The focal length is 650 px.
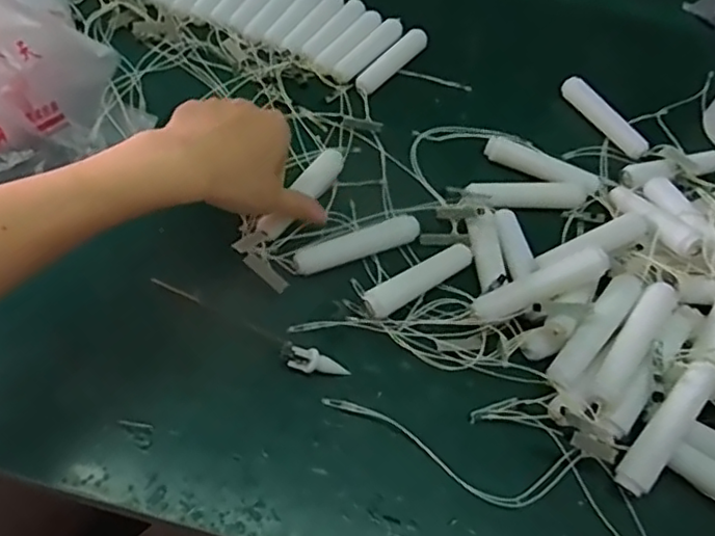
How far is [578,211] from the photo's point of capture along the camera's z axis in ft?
1.622

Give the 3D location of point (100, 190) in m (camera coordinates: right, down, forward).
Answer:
(-0.123, -0.037, 0.307)

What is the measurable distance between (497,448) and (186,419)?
182 mm

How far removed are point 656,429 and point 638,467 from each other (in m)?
0.025

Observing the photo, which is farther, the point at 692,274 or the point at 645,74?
the point at 645,74

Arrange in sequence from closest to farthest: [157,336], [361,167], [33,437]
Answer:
[33,437] → [157,336] → [361,167]

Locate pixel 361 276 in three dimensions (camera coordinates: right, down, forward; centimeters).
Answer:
(0.2, 0.6, 44.5)

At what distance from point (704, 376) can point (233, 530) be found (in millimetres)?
277

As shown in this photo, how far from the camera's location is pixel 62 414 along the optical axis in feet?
1.192

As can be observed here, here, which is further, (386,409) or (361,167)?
(361,167)

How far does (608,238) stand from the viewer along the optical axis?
446 millimetres

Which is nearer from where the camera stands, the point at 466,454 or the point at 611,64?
the point at 466,454

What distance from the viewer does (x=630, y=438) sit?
1.275 ft

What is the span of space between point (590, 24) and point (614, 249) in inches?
11.81

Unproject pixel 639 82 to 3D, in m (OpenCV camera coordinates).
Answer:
(0.252, -0.166, 0.596)

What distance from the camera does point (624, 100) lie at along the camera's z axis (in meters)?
0.580

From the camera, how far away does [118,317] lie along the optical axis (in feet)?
1.318

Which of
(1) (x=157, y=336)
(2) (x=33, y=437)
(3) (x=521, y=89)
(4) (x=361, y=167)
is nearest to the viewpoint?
(2) (x=33, y=437)

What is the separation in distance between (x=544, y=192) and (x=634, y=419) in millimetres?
174

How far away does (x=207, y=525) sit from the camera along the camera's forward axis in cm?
34.1

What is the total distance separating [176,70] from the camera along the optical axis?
1.747ft

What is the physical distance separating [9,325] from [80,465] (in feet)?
0.320

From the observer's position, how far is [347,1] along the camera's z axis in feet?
1.921
